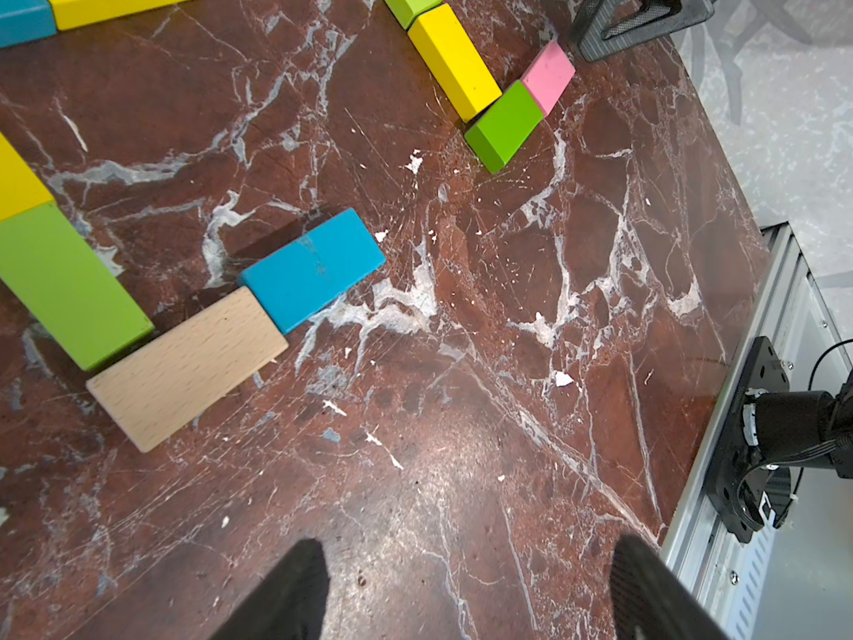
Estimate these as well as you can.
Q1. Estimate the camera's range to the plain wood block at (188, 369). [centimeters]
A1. 16.1 centimeters.

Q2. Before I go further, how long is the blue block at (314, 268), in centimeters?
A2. 5.9 centimeters.

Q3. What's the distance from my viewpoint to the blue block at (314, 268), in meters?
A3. 0.195 meters.

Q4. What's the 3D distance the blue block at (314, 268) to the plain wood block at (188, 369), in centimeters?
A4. 6.1 centimeters.

